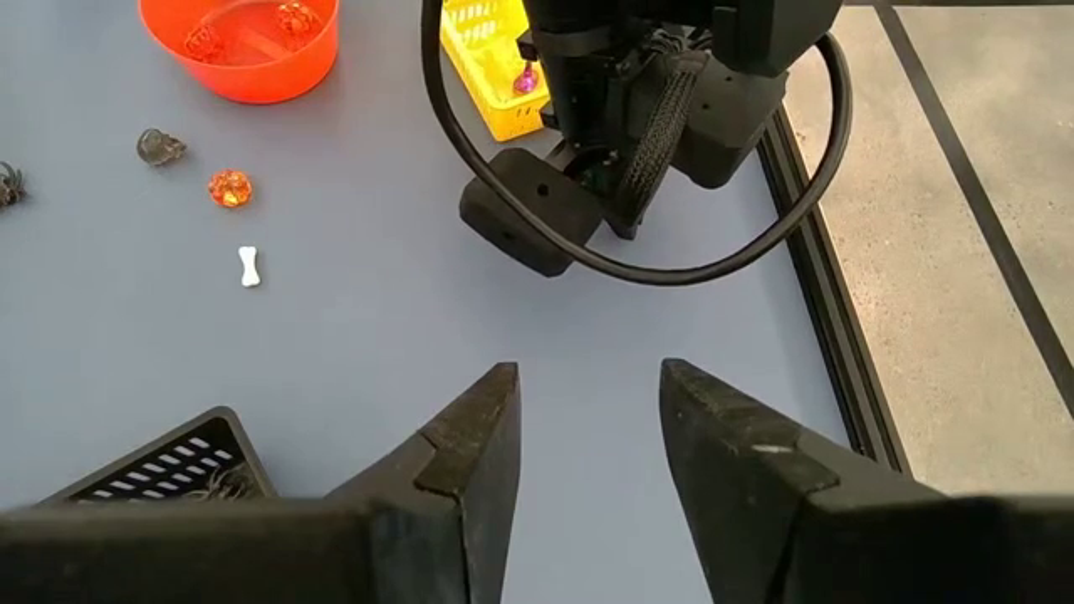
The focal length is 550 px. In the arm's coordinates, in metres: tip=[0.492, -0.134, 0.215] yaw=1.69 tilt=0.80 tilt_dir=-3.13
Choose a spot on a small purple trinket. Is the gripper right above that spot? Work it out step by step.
Small purple trinket: pixel (527, 81)
Where the gripper would land: (506, 494)
Offset right in the image: about 0.005 m
Offset up in the image: about 0.271 m
Image right, in the arm's axes = (cos(yaw), sin(yaw)) = (cos(1.69), sin(1.69)) = (-0.119, 0.993)
Image up, in the arm's axes = (-sin(yaw), cos(yaw)) = (-0.993, -0.119)
Move = offset right * image right + offset up * image up = 0.005 * (-0.119, 0.993) + 0.271 * (-0.993, -0.119) = (-0.270, -0.027) m
Target = tip + move = (0.492, -0.134) + (-0.270, -0.027) = (0.222, -0.161) m
Length of the move = sqrt((-0.270)^2 + (-0.027)^2) = 0.271 m
Lined up (within 0.02 m)? 0.271 >= 0.02, so no
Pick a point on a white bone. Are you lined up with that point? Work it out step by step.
White bone: pixel (247, 252)
Where the gripper would land: (506, 494)
Offset right in the image: about -0.160 m
Offset up in the image: about 0.133 m
Image right, in the arm's axes = (cos(yaw), sin(yaw)) = (cos(1.69), sin(1.69)) = (-0.119, 0.993)
Image up, in the arm's axes = (-sin(yaw), cos(yaw)) = (-0.993, -0.119)
Move = offset right * image right + offset up * image up = -0.160 * (-0.119, 0.993) + 0.133 * (-0.993, -0.119) = (-0.113, -0.175) m
Target = tip + move = (0.492, -0.134) + (-0.113, -0.175) = (0.379, -0.309) m
Length of the move = sqrt((-0.113)^2 + (-0.175)^2) = 0.208 m
Lined up (within 0.02 m)? 0.208 >= 0.02, so no
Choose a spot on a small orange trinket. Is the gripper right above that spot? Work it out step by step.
Small orange trinket: pixel (229, 183)
Where the gripper would land: (506, 494)
Offset right in the image: about -0.177 m
Offset up in the image: about 0.175 m
Image right, in the arm's axes = (cos(yaw), sin(yaw)) = (cos(1.69), sin(1.69)) = (-0.119, 0.993)
Image up, in the arm's axes = (-sin(yaw), cos(yaw)) = (-0.993, -0.119)
Move = offset right * image right + offset up * image up = -0.177 * (-0.119, 0.993) + 0.175 * (-0.993, -0.119) = (-0.153, -0.197) m
Target = tip + move = (0.492, -0.134) + (-0.153, -0.197) = (0.339, -0.331) m
Length of the move = sqrt((-0.153)^2 + (-0.197)^2) = 0.249 m
Lined up (within 0.02 m)? 0.249 >= 0.02, so no
